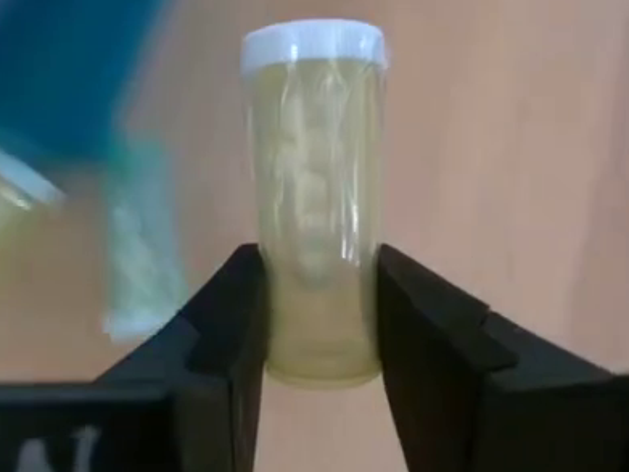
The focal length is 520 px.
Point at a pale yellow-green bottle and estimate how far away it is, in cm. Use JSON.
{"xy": [314, 63], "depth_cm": 10.2}
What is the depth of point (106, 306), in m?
0.175
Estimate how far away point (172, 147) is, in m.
0.190
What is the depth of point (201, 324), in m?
0.072
